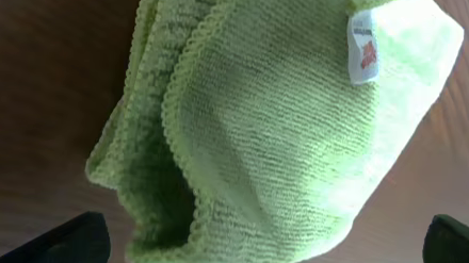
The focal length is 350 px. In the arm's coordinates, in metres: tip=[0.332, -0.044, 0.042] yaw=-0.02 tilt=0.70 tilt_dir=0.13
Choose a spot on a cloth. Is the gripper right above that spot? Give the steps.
Cloth: at (244, 166)
Going straight down, the gripper lands at: (245, 218)
Offset right in the picture: about 0.010 m
Offset up in the picture: about 0.007 m
Picture right, in the arm's axes = (cos(yaw), sin(yaw)) = (cos(-0.02), sin(-0.02)) = (1.000, -0.020)
Picture up, in the arm's axes = (-sin(yaw), cos(yaw)) = (0.020, 1.000)
Move = offset right * picture right + offset up * picture up = 0.010 * (1.000, -0.020) + 0.007 * (0.020, 1.000) = (0.010, 0.007) m
New position = tip + move = (0.332, -0.044) + (0.010, 0.007) = (0.342, -0.037) m
Distance to move = sqrt(0.010^2 + 0.007^2) = 0.012 m
Lined up (within 0.02 m)? 0.012 < 0.02, so yes
